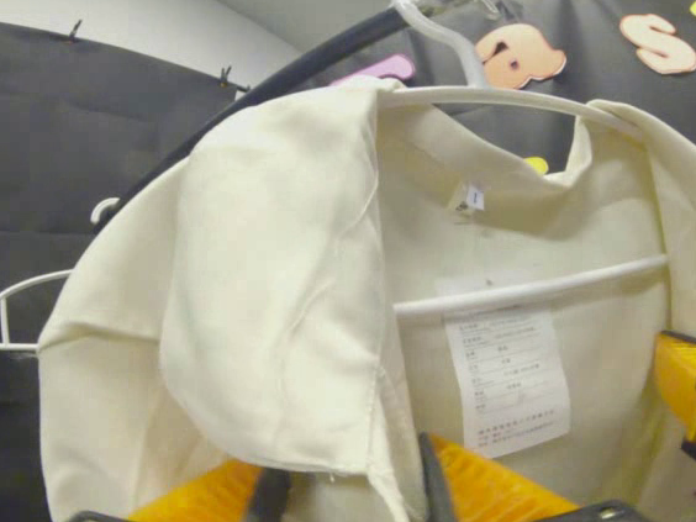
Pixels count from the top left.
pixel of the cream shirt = (273, 291)
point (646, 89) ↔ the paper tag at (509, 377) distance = 94.6 cm.
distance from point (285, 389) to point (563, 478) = 15.3 cm.
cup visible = No.
